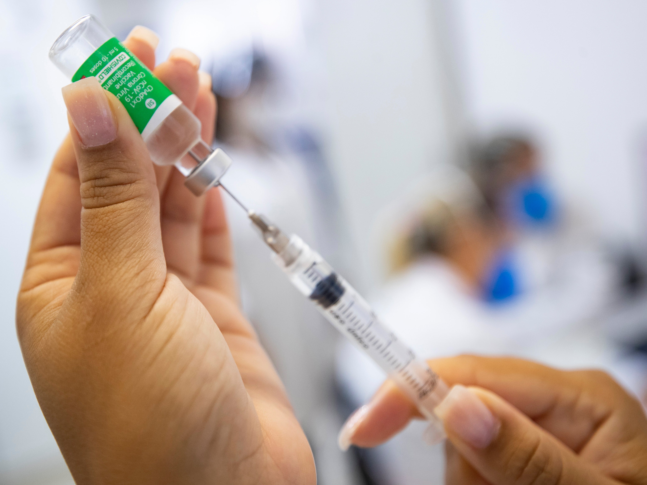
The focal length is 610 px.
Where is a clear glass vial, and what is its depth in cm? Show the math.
Location: (167, 131)
Opposite edges: (65, 30), (217, 180)
Size in the image = √((217 − 65)² + (180 − 30)²) = 214 px
Actual size ≈ 5.0 cm
Depth = focal length × actual size ÷ size in the image = 610 × 5.0 ÷ 214 = 14.3 cm
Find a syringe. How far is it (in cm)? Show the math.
Location: (354, 319)
Opposite edges: (220, 184), (443, 438)
Size in the image = √((443 − 220)² + (438 − 184)²) = 338 px
Actual size ≈ 9.2 cm
Depth = focal length × actual size ÷ size in the image = 610 × 9.2 ÷ 338 = 16.6 cm
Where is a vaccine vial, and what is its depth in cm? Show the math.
Location: (141, 100)
Opposite edges: (67, 28), (219, 179)
Size in the image = √((219 − 67)² + (179 − 28)²) = 214 px
Actual size ≈ 4.8 cm
Depth = focal length × actual size ÷ size in the image = 610 × 4.8 ÷ 214 = 13.7 cm
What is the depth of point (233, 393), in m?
0.128
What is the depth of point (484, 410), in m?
0.156
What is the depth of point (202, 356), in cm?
12.6
